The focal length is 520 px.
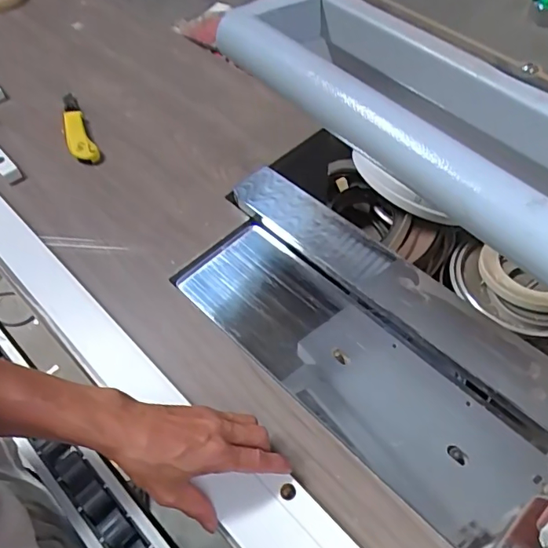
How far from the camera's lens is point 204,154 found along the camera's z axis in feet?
2.527

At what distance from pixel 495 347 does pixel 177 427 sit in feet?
1.113

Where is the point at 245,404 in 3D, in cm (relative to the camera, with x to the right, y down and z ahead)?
(-3.0, 13.6, 53.9)

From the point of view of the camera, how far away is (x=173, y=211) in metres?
0.703

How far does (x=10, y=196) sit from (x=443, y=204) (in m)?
0.647

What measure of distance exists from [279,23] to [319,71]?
0.060m

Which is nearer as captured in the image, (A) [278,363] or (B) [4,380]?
(B) [4,380]

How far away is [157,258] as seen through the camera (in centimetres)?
64.8

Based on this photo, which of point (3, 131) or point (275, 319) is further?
point (3, 131)

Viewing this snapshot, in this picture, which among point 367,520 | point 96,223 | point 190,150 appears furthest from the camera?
point 190,150

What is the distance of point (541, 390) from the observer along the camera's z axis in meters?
0.510

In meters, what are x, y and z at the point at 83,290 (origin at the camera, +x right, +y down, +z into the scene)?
(-0.224, 0.019, 0.609)

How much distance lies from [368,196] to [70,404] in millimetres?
1029

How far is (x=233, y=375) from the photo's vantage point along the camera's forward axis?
0.558 m

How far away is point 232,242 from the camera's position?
659 millimetres

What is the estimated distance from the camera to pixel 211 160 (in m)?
0.754

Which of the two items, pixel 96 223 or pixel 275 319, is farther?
pixel 96 223

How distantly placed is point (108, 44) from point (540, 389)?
34.08 inches

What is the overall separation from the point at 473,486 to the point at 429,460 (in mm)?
74

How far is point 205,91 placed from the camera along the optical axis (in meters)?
0.848

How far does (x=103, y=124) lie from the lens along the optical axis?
815mm

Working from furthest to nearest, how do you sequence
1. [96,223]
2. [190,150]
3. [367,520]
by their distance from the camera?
[190,150], [96,223], [367,520]

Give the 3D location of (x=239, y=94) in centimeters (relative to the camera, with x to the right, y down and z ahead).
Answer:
(-5.5, -28.4, 82.1)
